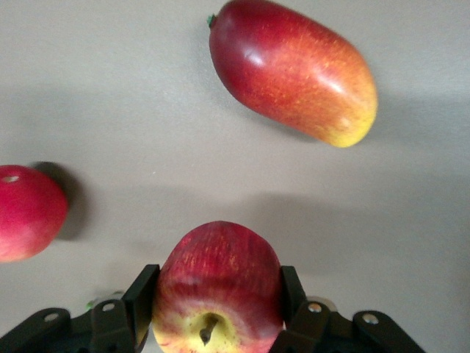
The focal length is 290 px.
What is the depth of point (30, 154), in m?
0.26
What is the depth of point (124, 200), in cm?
26.2
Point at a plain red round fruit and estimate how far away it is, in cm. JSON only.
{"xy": [26, 213], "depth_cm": 21.8}
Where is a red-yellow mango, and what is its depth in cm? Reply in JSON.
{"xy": [294, 70], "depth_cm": 15.9}
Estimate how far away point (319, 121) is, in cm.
17.5
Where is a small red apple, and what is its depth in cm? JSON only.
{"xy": [218, 279], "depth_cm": 12.7}
